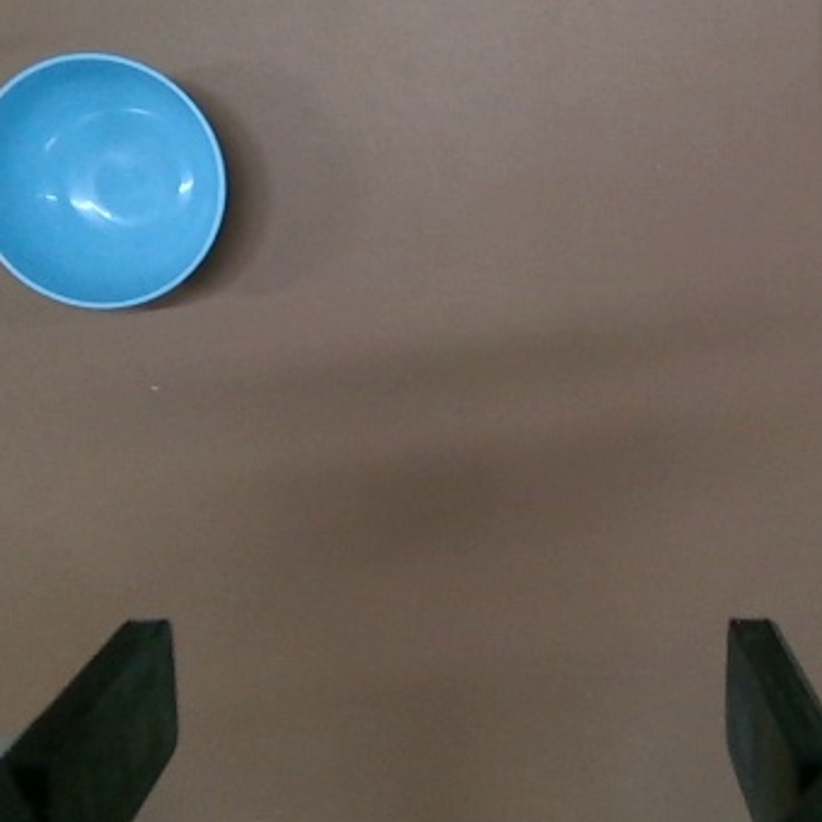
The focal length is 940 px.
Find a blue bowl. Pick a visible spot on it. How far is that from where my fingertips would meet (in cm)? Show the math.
Where the fingertips would meet: at (454, 640), depth ≈ 16.4 cm
Blue bowl: at (95, 160), depth ≈ 53.4 cm
Forward = object depth − fingertip depth = 53.4 − 16.4 = 37.0 cm
Right of the fingertips ≈ -22.9 cm
Down from the fingertips ≈ -13.4 cm
Straight-line distance = √(forward² + right² + down²) = √(37.0² + (-22.9)² + (-13.4)²) = 45.5 cm
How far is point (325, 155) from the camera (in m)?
0.549
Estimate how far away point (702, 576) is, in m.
0.594
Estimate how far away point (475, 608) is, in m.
0.590
